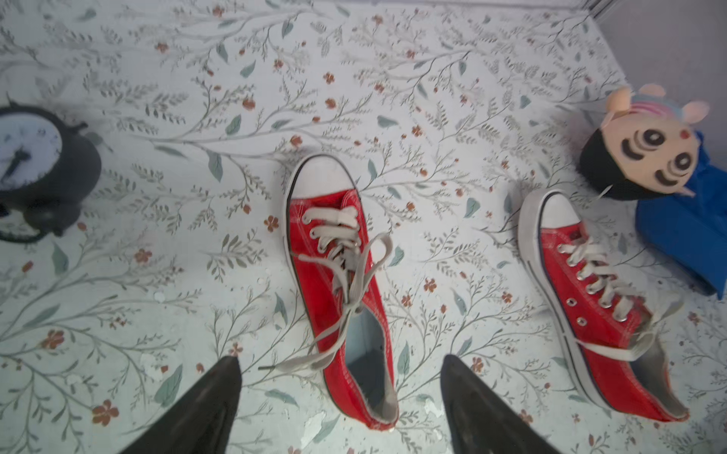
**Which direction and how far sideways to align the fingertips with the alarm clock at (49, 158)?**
left: 26.3 cm

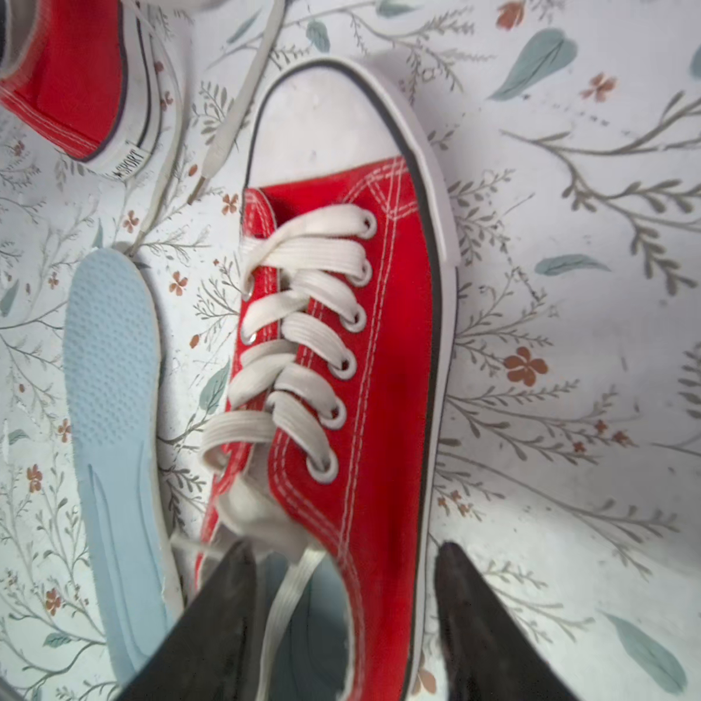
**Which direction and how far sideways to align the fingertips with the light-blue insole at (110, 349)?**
left: 14.7 cm

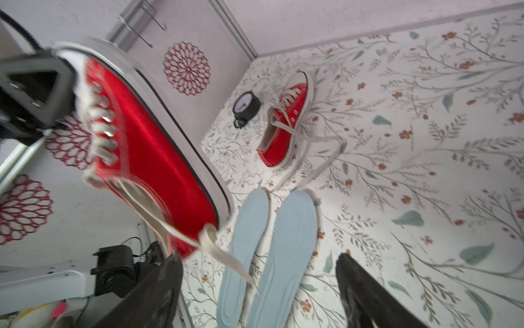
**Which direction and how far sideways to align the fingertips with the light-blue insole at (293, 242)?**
right: 5.6 cm

